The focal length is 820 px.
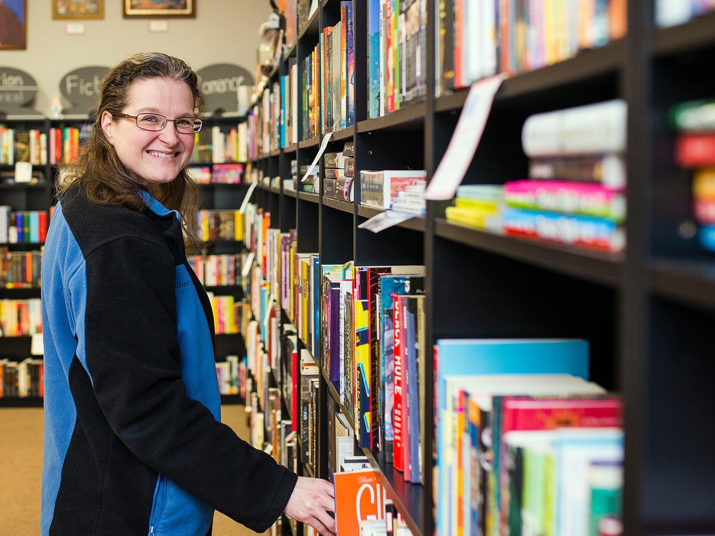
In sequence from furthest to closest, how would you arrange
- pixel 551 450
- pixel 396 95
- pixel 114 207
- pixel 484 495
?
pixel 114 207
pixel 396 95
pixel 484 495
pixel 551 450

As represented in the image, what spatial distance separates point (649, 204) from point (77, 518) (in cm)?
137

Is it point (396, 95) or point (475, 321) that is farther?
point (396, 95)

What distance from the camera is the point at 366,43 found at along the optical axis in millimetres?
1496

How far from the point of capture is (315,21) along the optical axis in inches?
88.9

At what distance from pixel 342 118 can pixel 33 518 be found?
3193 millimetres

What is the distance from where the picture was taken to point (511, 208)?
2.48 feet

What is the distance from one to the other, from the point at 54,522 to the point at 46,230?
5356 millimetres

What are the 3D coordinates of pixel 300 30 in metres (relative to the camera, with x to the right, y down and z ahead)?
(-0.17, -0.73, 2.50)

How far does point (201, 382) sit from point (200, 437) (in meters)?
0.17

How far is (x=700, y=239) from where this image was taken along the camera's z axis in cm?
51

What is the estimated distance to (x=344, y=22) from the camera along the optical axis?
1662mm

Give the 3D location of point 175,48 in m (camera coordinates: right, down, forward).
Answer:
(-1.52, -1.84, 6.79)

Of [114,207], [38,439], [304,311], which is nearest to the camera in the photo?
[114,207]

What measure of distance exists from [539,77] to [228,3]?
654 centimetres

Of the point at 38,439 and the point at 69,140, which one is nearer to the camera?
the point at 38,439

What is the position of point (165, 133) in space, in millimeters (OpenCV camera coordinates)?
(-409, -287, 1731)

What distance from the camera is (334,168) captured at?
6.25ft

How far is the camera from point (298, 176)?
8.58 ft

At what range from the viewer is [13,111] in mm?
6437

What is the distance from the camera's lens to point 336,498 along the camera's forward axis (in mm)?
1415

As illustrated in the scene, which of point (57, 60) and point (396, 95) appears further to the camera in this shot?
point (57, 60)

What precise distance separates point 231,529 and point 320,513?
8.88ft
